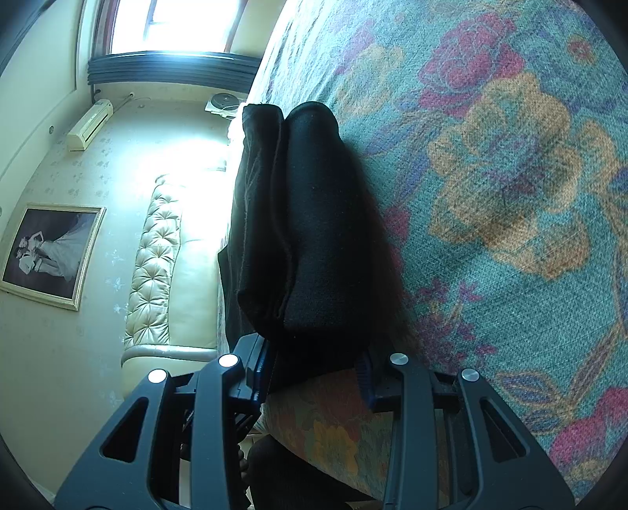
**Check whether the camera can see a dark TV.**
nope

**Can you see a tufted headboard?**
yep

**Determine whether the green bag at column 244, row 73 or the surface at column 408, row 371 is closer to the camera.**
not in this picture

**The floral bedspread at column 510, row 196 — depth, in centimetres? A rough figure will do. Leave out the unit.**
6

